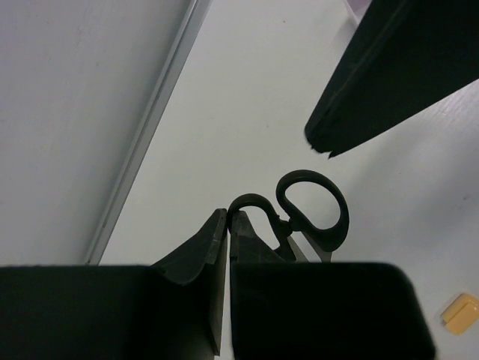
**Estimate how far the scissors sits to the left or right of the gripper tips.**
Close to 0.047 m to the right.

